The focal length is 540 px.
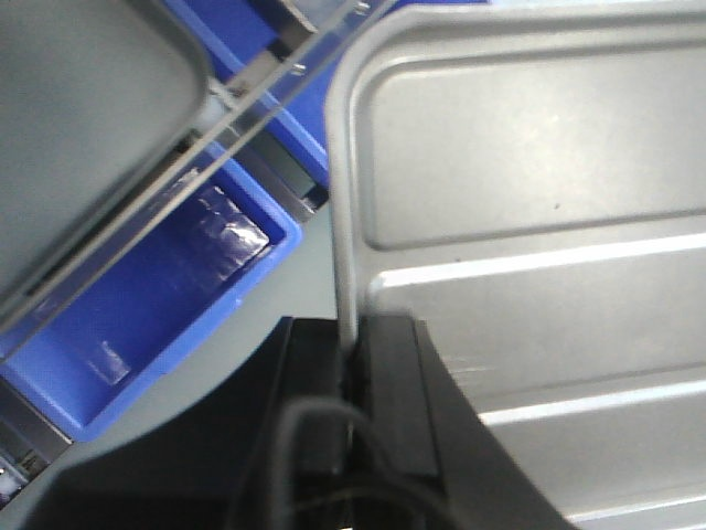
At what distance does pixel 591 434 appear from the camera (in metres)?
0.156

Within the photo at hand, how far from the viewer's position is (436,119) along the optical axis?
0.120 m

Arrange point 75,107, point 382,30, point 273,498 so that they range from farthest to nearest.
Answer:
point 75,107 → point 382,30 → point 273,498

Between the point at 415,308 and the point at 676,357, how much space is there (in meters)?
0.077

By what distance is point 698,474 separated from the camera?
16.8 cm

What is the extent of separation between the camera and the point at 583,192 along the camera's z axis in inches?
5.24

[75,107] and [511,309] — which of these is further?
[75,107]

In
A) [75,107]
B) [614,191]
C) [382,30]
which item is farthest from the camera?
[75,107]

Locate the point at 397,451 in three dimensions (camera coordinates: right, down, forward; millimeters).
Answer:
(7, 28, 72)

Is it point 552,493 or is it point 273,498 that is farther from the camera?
point 552,493

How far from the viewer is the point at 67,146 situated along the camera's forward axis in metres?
0.294

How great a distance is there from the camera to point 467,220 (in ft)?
0.433

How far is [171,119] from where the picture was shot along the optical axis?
29.8 centimetres

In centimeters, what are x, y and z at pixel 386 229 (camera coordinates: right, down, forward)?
(1.1, -0.3, 13.1)

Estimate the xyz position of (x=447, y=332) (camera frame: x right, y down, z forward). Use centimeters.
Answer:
(2.8, 2.4, 14.2)

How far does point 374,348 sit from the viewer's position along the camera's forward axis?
10.1cm

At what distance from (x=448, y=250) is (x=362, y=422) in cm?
6.3

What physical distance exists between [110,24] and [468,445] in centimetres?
30.4

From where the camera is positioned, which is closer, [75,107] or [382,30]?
[382,30]

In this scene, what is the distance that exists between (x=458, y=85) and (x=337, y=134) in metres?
0.031

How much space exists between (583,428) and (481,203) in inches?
2.95

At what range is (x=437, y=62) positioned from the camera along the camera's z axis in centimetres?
11.5
